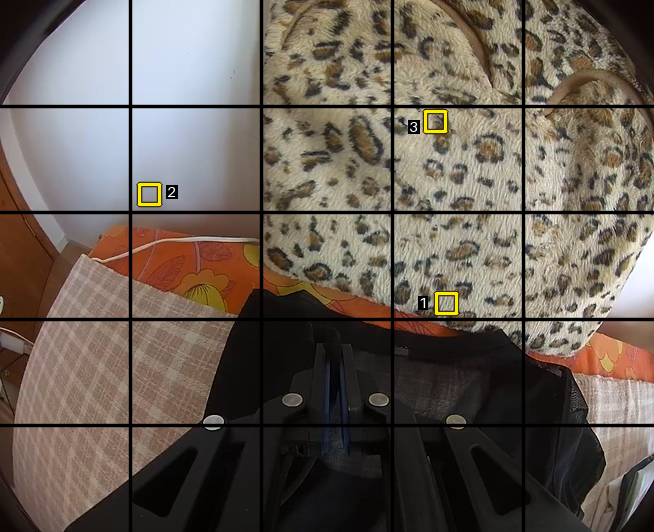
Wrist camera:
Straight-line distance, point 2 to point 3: 0.45 m.
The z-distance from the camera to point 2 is 0.34 m.
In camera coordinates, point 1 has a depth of 0.18 m.
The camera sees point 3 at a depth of 0.12 m.
